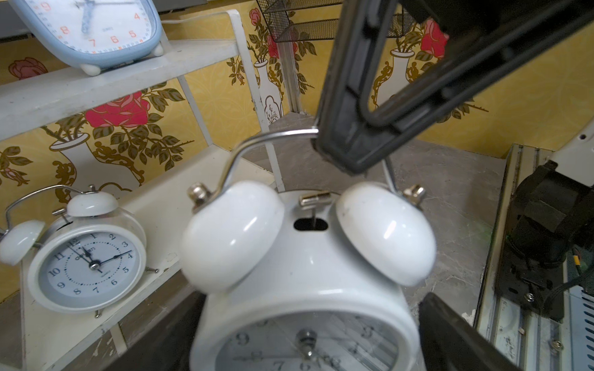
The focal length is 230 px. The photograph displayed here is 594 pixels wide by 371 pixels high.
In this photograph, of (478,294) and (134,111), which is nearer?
(478,294)

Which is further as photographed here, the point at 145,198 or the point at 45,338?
the point at 145,198

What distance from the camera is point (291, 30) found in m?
0.770

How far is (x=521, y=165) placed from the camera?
473 mm

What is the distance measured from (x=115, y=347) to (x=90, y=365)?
3.3 cm

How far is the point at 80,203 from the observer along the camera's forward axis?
0.202 metres

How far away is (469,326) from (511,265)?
37.3 centimetres

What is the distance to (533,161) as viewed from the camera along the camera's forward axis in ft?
1.561

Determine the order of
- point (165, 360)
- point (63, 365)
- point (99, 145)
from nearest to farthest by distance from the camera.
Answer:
point (165, 360) → point (63, 365) → point (99, 145)

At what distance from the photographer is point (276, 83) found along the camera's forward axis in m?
0.877

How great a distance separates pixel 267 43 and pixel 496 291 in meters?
0.875

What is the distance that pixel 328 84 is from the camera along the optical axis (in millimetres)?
61

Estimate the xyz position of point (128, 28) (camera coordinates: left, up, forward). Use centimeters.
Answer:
(15.5, 13.6, 21.0)

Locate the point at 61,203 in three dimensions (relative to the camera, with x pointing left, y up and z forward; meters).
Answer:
(0.518, -0.035, 0.525)

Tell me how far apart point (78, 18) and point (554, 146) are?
83.2cm

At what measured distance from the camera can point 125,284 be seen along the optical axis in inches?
8.84

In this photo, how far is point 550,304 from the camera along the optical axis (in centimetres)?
27.9

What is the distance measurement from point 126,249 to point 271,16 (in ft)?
2.556

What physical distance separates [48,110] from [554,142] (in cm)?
82.3

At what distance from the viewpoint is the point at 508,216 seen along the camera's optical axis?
1.274 ft

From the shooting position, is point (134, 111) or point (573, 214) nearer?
point (573, 214)

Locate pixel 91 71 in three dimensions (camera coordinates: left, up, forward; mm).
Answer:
(174, 91, 197)

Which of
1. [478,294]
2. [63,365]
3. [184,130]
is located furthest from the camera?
[184,130]
